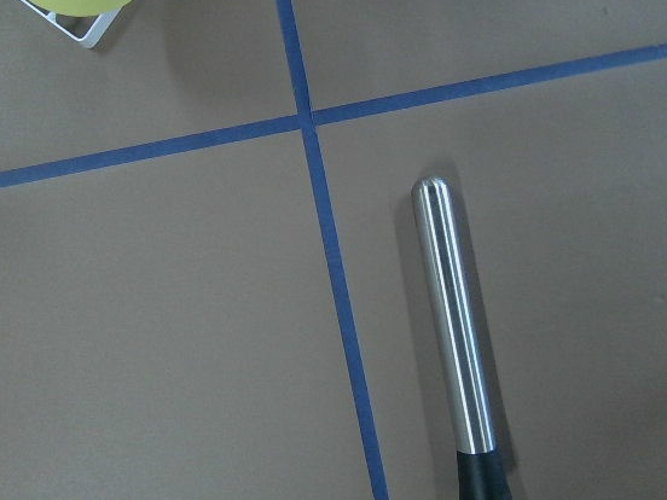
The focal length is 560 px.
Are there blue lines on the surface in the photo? Yes, there are.
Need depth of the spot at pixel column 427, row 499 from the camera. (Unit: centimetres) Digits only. 37.0
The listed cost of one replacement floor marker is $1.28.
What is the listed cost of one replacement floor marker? The listed cost of one replacement floor marker is $1.28.
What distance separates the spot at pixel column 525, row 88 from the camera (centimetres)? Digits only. 36.8
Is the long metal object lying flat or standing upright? It is lying flat on the surface.
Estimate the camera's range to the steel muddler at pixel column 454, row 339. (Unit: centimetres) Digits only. 35.2
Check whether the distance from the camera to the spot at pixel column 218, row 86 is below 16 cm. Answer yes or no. no
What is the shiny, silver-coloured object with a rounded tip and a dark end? A metal rod, possibly a muddler
